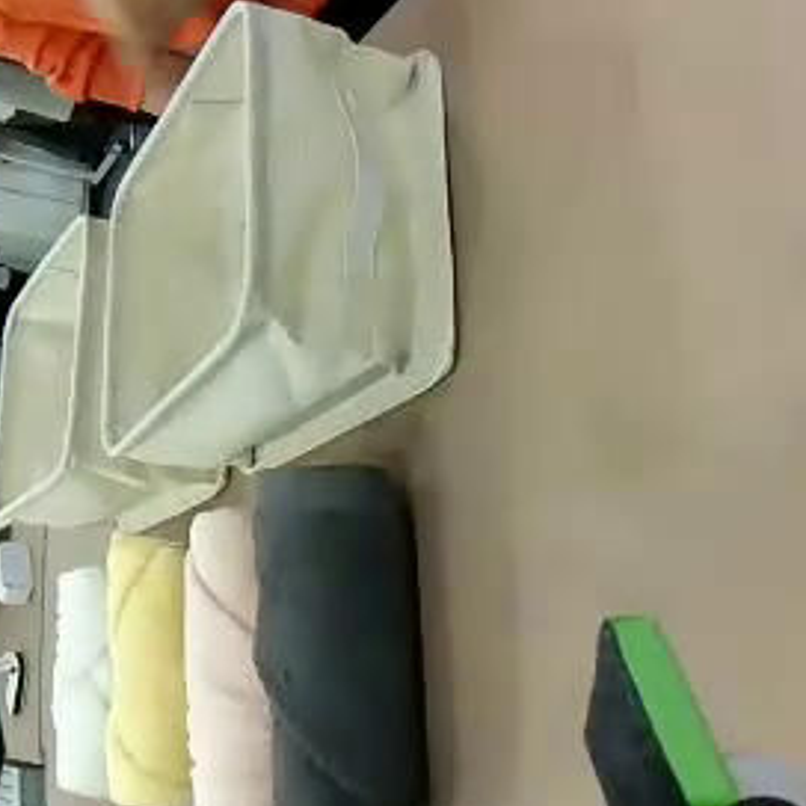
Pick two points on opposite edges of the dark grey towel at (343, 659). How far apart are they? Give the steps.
Physical size ~ 9.1 cm
Edges: (256, 664), (421, 655)
Size in the image = sqrt((421 - 256)**2 + (664 - 655)**2) = 165 px
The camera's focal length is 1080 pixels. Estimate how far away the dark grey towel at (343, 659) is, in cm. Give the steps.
Depth = focal length * physical size / size in the image = 1080 * 9.1 / 165 = 59.6 cm
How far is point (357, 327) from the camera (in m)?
0.57
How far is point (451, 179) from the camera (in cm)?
61.4
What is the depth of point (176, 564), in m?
0.83
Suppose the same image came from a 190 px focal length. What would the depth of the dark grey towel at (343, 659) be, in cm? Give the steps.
Depth = focal length * physical size / size in the image = 190 * 9.1 / 165 = 10.5 cm
